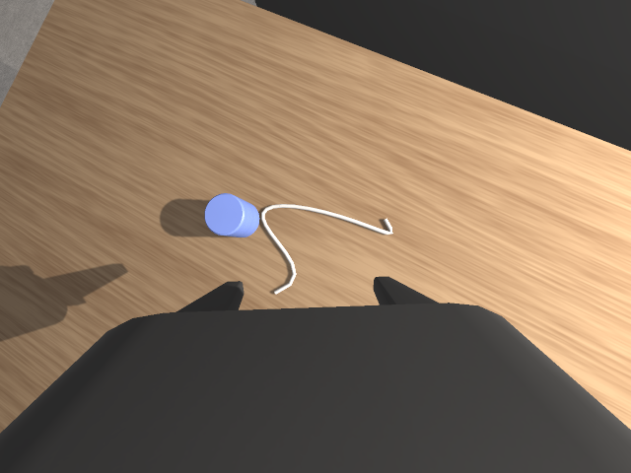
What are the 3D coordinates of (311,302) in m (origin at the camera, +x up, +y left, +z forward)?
(-0.076, 0.005, 0.277)

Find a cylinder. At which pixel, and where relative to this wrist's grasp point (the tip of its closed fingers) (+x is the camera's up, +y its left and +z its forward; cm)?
(231, 216), offset (4.6, 8.3, 12.2)

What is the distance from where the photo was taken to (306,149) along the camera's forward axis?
0.946ft

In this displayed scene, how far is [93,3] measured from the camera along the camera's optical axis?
342mm

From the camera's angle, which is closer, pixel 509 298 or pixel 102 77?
pixel 509 298

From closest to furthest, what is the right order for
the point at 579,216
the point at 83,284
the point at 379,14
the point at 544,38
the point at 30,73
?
the point at 579,216 < the point at 83,284 < the point at 30,73 < the point at 544,38 < the point at 379,14

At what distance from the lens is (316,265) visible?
0.28 meters

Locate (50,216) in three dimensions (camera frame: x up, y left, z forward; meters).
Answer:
(0.028, 0.364, 0.331)

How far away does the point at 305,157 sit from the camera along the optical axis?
0.945 feet

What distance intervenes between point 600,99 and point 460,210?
1.730 feet

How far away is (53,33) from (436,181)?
0.57m

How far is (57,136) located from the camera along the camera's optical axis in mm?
337

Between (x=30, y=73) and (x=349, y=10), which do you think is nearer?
(x=30, y=73)

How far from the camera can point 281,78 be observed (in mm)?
298

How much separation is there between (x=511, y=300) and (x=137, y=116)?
0.50 m

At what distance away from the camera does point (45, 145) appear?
1.112ft

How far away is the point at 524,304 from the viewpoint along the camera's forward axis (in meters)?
0.25

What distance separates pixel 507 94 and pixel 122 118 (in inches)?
30.52
